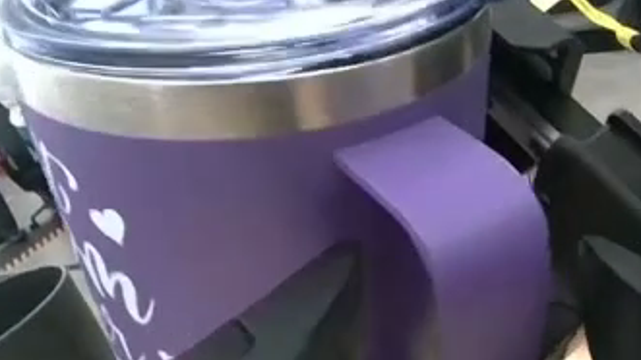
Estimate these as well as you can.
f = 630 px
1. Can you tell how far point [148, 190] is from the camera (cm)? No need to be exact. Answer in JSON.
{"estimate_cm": 11}
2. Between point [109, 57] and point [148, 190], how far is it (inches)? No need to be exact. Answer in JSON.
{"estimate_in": 1}
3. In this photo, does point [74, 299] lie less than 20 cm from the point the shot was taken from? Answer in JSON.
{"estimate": false}
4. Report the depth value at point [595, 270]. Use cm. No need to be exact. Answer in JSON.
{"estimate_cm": 9}
